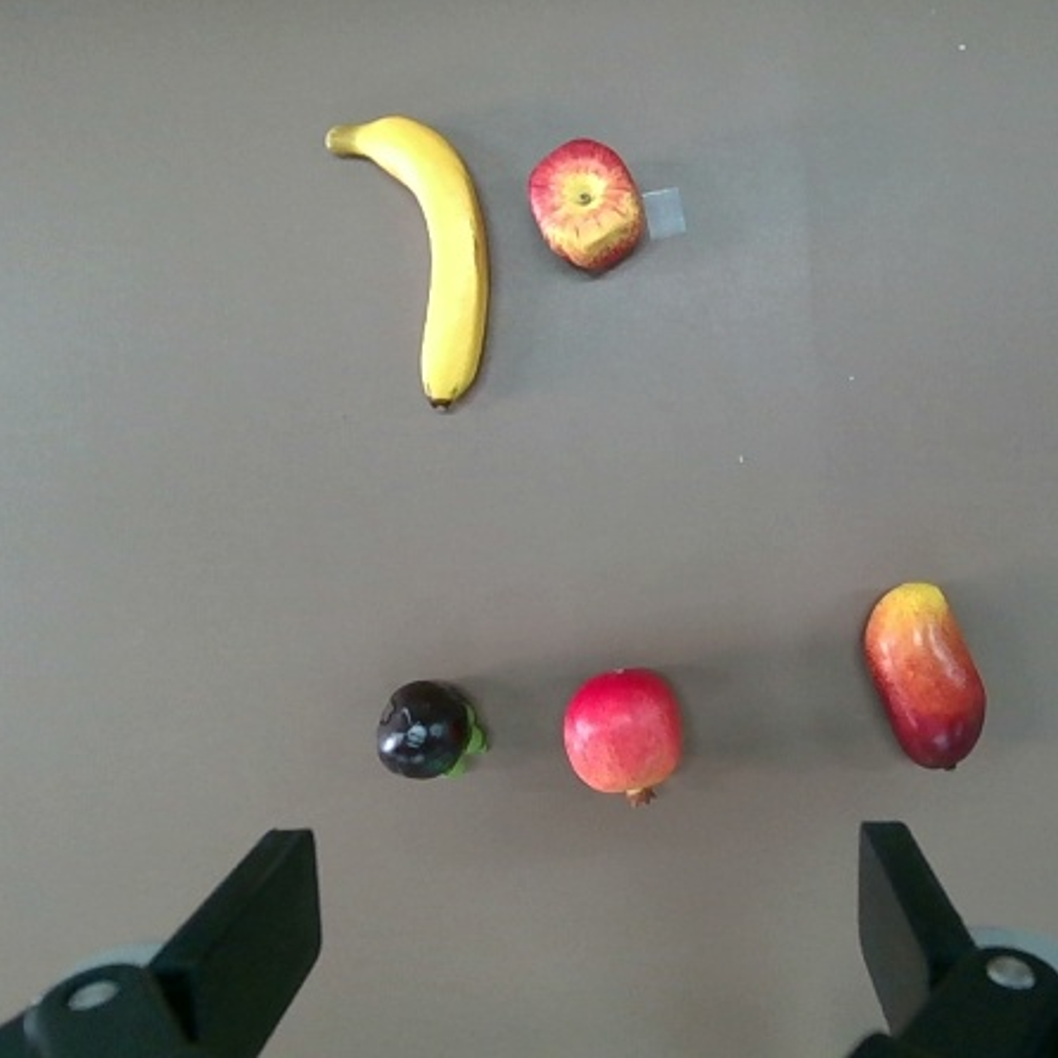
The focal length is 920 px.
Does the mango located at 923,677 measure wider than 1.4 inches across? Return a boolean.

True

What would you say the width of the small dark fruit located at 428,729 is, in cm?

Roughly 7.2 centimeters.

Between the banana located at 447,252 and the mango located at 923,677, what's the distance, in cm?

Roughly 39.7 centimeters.

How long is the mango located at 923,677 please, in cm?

Roughly 11.4 centimeters.

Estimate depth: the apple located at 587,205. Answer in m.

Roughly 0.536 meters.

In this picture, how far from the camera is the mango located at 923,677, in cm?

Roughly 57.0 centimeters.

